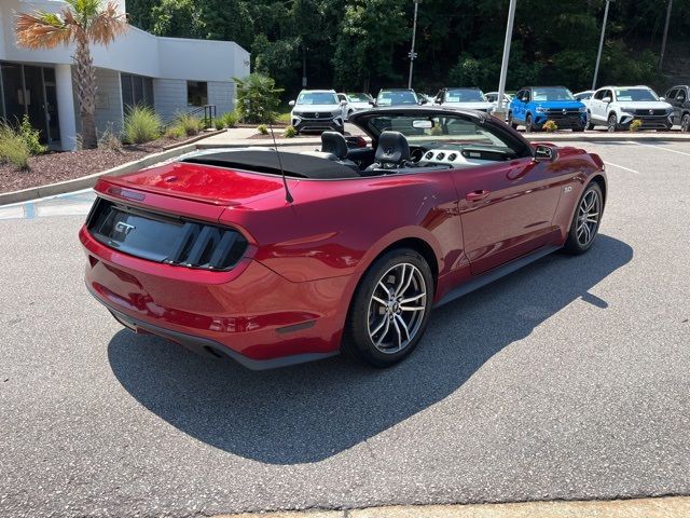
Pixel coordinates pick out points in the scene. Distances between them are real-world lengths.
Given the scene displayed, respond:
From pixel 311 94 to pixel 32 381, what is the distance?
18.9 metres

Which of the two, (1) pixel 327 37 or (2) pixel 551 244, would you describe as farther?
(1) pixel 327 37

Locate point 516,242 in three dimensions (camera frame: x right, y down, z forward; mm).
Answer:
(1367, -133, 4617)

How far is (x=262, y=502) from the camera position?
96.6 inches

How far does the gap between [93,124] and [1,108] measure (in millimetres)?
5215

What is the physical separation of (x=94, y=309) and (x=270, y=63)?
44.7 metres

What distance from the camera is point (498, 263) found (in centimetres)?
447

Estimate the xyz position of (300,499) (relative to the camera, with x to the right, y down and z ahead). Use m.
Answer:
(-0.19, 1.02, 2.47)

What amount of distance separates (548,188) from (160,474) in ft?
12.3

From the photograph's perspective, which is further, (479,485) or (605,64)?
(605,64)

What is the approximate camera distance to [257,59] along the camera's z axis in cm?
4578

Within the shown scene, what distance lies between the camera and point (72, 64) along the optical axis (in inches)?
760

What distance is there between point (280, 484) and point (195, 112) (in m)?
29.6

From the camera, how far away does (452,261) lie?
392 cm

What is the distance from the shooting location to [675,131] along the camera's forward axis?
68.2 ft

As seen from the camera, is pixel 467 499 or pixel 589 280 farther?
pixel 589 280

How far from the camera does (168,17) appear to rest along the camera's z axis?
46.9 meters

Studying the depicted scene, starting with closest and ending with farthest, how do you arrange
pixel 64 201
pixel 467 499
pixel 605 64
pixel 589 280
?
pixel 467 499
pixel 589 280
pixel 64 201
pixel 605 64

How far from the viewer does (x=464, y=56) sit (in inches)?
1906

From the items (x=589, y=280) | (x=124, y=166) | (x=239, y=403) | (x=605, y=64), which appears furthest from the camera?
(x=605, y=64)

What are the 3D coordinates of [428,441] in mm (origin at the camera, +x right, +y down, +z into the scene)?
(410, 896, 2848)

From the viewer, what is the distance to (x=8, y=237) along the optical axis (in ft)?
21.7

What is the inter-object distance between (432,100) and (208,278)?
26.4 meters
